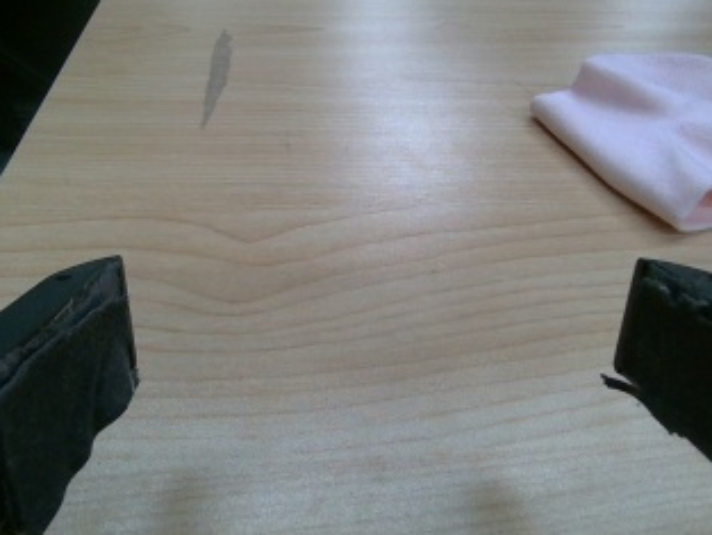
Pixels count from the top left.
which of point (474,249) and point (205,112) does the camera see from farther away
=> Point (205,112).
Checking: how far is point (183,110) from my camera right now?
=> 20.6 centimeters.
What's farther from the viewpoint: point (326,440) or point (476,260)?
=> Point (476,260).
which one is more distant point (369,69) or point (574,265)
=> Point (369,69).
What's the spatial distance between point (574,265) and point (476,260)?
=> 3.2 centimeters.
